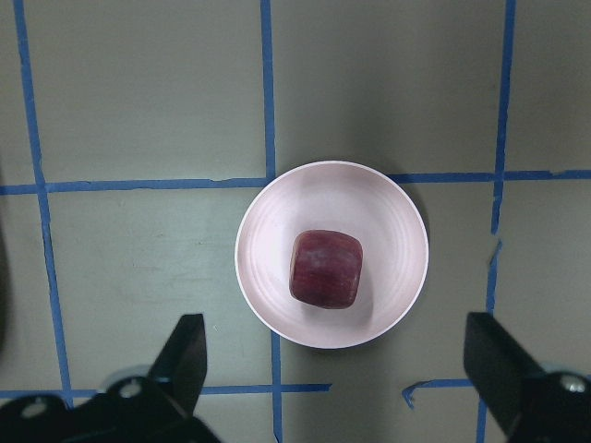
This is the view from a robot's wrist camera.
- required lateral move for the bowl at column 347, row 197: right
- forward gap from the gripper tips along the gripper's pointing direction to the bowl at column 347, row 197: 0.29 meters
